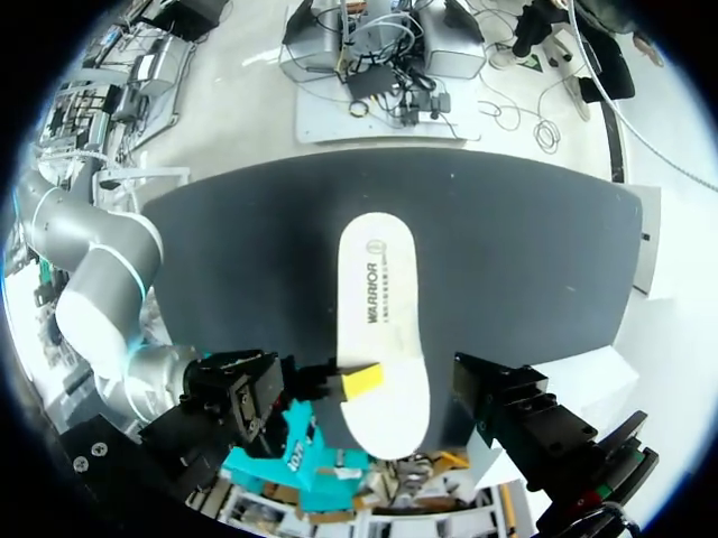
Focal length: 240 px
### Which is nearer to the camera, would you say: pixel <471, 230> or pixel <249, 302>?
Pixel <471, 230>

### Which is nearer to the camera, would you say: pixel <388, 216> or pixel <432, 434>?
Pixel <388, 216>

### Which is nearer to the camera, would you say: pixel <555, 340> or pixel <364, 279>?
Pixel <364, 279>

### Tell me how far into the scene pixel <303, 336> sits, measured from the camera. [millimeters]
~399 mm

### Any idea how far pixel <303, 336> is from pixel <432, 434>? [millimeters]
~387 mm

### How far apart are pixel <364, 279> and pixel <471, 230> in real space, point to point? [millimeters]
~203 mm

